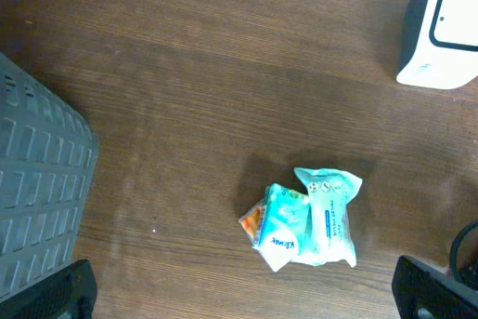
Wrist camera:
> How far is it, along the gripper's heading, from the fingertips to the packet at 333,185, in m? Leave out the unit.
0.236
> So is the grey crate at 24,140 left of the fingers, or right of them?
left
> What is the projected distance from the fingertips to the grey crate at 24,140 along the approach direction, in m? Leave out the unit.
0.143
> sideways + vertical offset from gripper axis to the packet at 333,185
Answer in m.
right 0.102, down 0.101
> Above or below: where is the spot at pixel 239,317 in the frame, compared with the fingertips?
below
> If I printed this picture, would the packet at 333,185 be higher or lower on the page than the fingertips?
higher
